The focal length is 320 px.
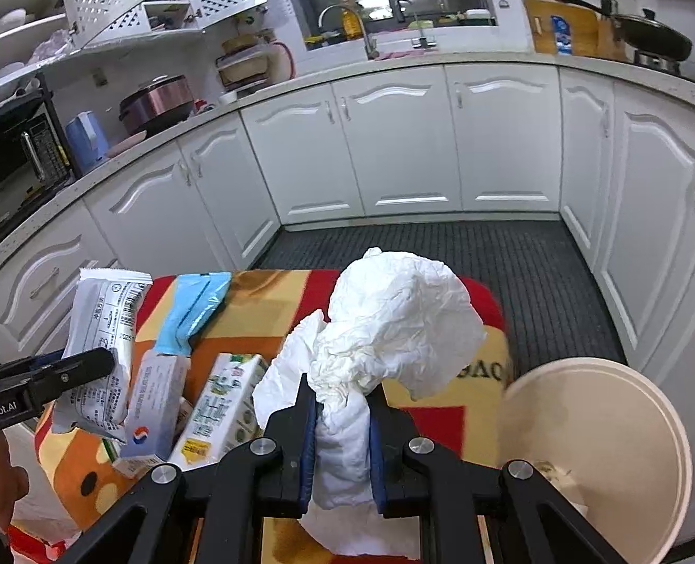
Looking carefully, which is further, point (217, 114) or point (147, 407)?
point (217, 114)

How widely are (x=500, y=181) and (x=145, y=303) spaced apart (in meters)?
1.34

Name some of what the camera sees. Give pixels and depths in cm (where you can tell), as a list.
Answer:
- dark ribbed floor [488, 255]: 117.9 cm
- cream round bin [603, 433]
- crumpled white tissue [393, 334]: 10.6 cm

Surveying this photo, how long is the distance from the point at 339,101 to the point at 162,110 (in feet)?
2.33

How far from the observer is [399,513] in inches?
2.40

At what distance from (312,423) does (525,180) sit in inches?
56.28

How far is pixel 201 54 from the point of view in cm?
138.9

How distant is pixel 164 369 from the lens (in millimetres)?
260

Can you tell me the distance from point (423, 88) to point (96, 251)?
1238 mm

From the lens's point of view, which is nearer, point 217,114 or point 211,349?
point 211,349

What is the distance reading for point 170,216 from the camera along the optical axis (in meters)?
0.96

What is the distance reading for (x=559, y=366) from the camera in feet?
0.94

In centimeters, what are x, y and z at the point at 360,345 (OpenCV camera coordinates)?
(0.4, 2.0, 10.1)

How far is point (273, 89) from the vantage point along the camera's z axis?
1193 mm

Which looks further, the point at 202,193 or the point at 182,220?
the point at 202,193

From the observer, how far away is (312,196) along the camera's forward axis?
5.007ft

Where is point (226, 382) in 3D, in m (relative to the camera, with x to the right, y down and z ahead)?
(-0.099, 0.083, 0.245)

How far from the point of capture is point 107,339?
6.61 inches
